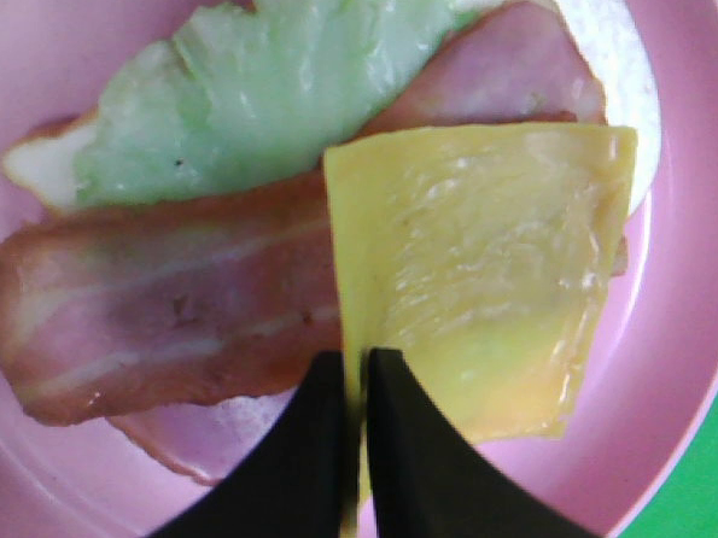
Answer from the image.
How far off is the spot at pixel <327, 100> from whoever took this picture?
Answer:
4.7 inches
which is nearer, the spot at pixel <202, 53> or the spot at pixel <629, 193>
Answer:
The spot at pixel <202, 53>
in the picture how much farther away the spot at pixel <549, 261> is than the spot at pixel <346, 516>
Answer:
1.1 inches
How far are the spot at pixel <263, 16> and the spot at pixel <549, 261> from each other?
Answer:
3.2 inches
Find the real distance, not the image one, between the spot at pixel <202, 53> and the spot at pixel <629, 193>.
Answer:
3.9 inches
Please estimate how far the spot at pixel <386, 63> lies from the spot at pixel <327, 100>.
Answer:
0.6 inches
